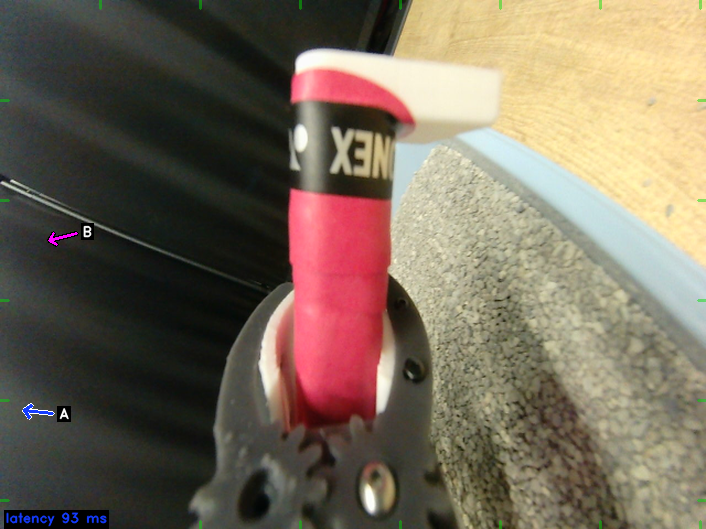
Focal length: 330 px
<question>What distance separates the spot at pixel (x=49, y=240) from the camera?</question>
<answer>Looking through the camera, the spot at pixel (x=49, y=240) is about 534 millimeters away.</answer>
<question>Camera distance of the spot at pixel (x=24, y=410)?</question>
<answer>From where the picture was taken, the spot at pixel (x=24, y=410) is about 492 millimeters away.</answer>
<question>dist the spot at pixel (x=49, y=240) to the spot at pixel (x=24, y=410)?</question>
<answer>The estimated distance from the spot at pixel (x=24, y=410) to the spot at pixel (x=49, y=240) is 261 millimeters.</answer>
